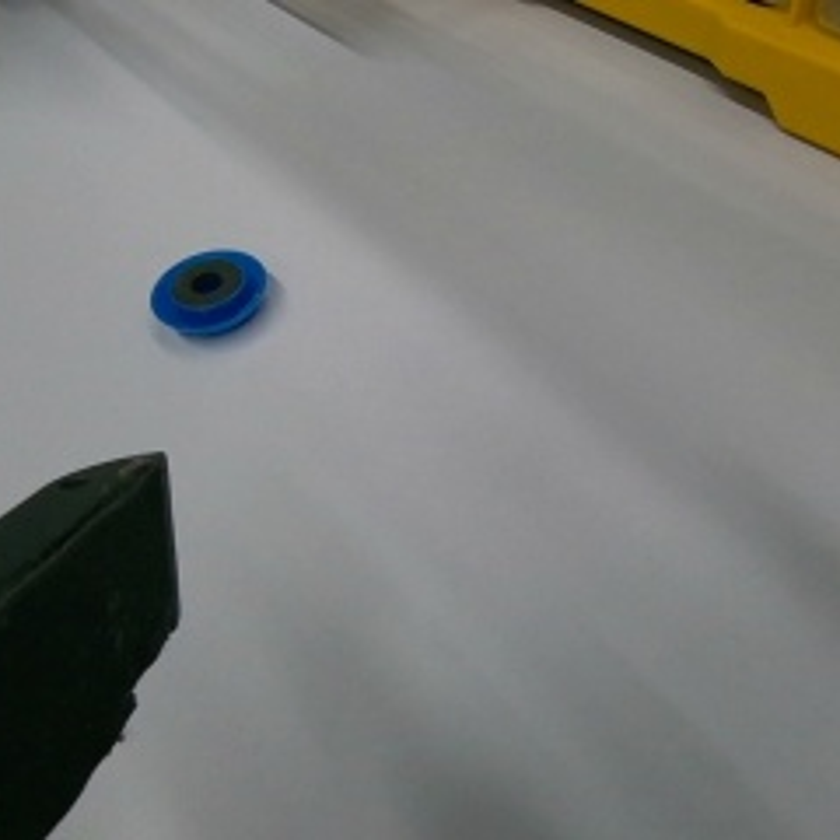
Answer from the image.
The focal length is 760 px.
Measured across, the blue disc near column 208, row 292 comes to 1 inch.
